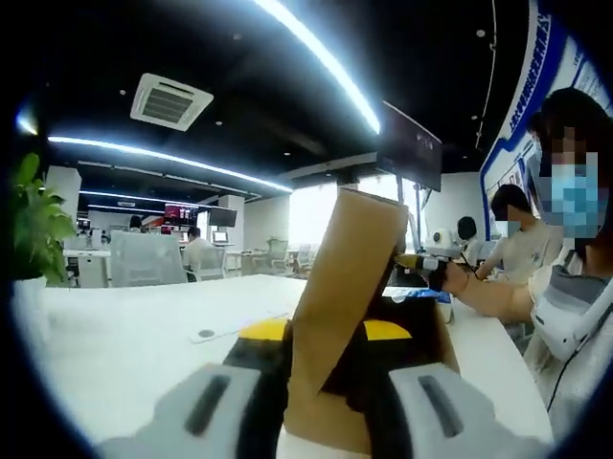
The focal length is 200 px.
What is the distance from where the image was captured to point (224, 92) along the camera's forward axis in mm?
1789

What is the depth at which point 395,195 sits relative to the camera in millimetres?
4391

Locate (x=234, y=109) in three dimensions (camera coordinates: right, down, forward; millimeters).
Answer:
(-1183, -1678, 2182)

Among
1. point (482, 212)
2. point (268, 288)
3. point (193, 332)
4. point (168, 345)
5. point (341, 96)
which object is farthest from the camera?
point (482, 212)

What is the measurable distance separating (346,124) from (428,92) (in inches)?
57.17

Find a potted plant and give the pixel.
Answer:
(34, 225)

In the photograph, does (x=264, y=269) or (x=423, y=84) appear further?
(x=264, y=269)

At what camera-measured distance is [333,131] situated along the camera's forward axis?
10.236 feet

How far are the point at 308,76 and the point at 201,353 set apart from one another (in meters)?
2.500

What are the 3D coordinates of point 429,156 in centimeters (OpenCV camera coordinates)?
(61.1, -43.1, 96.1)

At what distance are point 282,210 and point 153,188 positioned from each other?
4116 millimetres

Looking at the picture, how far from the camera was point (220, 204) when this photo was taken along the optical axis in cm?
577.4

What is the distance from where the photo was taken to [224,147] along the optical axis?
3.187 meters

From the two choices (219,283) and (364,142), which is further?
(364,142)

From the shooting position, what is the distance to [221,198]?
5.770m

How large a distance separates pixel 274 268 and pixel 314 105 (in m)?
2.628

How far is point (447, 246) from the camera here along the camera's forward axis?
37.8 centimetres

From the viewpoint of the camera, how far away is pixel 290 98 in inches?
85.68
